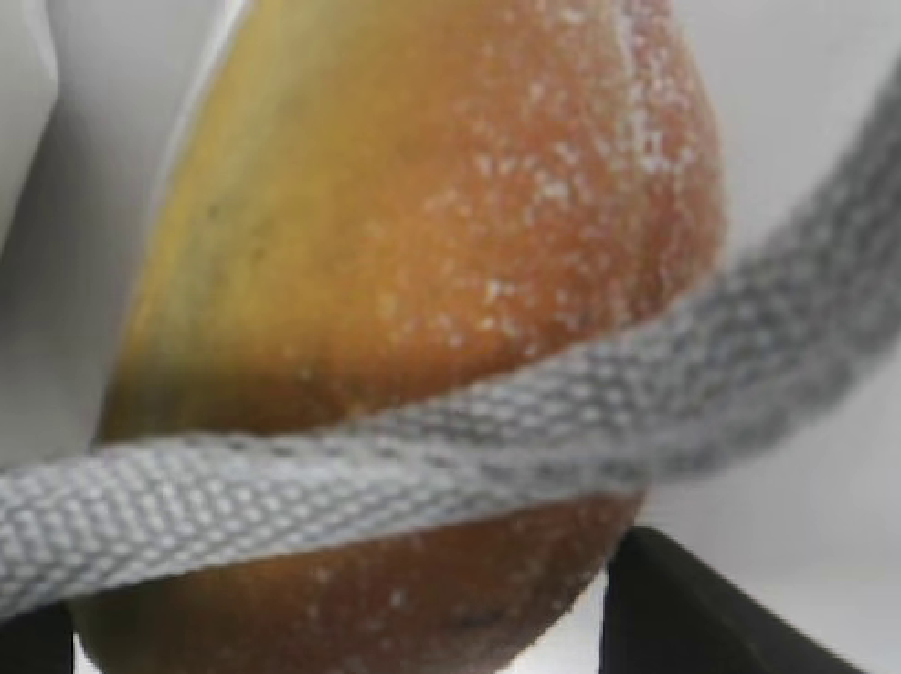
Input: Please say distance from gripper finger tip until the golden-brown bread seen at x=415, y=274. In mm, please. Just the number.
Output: 56
